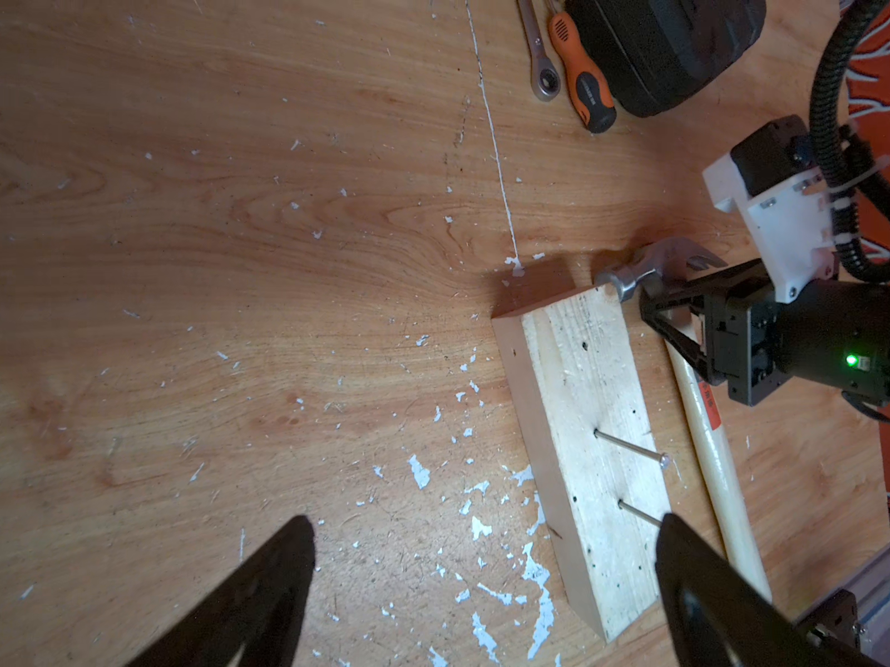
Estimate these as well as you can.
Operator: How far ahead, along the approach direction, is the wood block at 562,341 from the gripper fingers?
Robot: 5.4 in
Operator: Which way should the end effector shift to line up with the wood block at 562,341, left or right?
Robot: right
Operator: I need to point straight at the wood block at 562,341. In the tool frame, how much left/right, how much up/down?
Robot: 1.9 in to the right, then 1.0 in down
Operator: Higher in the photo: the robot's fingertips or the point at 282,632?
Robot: the robot's fingertips
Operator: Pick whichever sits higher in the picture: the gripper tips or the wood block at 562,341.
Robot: the wood block at 562,341
